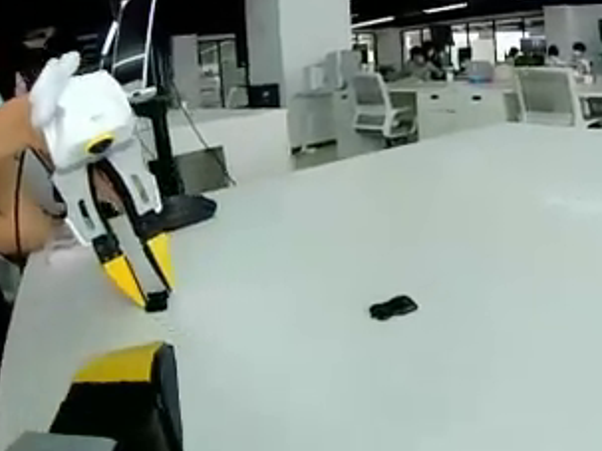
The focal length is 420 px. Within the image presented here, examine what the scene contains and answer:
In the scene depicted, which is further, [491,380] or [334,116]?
[334,116]

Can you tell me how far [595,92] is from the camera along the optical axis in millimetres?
1925

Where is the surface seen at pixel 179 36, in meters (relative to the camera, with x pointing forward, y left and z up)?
(4.795, 1.674, 2.283)

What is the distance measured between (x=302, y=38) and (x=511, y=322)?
4445 mm

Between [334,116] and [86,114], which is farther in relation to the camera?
[334,116]

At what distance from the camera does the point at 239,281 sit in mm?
373

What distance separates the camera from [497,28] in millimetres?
3916

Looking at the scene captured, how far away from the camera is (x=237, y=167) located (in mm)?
2048

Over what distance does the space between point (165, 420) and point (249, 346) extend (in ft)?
0.626

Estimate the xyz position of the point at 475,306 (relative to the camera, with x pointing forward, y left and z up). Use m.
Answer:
(0.271, -0.119, -0.060)

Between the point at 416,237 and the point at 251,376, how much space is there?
0.229 m

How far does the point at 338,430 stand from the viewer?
19.5cm

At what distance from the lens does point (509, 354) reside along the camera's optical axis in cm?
21.7

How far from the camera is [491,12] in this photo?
393.3cm

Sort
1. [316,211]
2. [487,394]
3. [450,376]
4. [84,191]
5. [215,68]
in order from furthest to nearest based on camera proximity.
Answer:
[215,68] > [316,211] > [84,191] > [450,376] > [487,394]

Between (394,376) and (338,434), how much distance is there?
0.171 ft

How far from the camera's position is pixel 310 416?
0.209 meters

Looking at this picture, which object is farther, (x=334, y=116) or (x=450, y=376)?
(x=334, y=116)

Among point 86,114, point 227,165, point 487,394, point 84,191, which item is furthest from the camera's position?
point 227,165

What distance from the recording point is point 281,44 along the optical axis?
412.2 centimetres

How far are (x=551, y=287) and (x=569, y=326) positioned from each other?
54mm

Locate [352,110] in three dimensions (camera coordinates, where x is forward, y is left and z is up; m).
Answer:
(3.506, -0.434, 1.001)

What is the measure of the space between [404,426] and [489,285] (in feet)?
0.497
